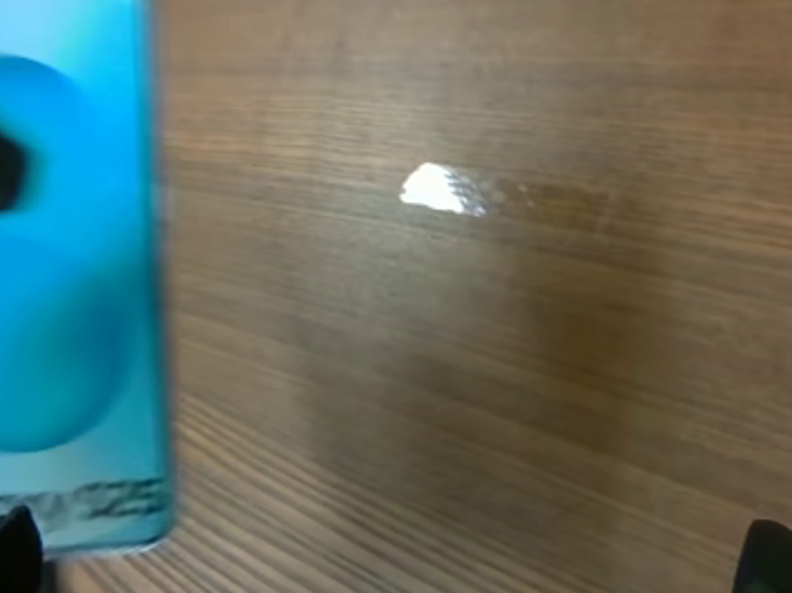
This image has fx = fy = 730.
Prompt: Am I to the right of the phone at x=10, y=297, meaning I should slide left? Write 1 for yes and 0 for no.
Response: 1

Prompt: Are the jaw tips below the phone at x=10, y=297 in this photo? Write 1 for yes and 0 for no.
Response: 1.

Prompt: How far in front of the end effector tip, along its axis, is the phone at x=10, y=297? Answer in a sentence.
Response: The forward offset of the phone at x=10, y=297 from the gripper's fingertips along the gripper's axis is 81 mm.

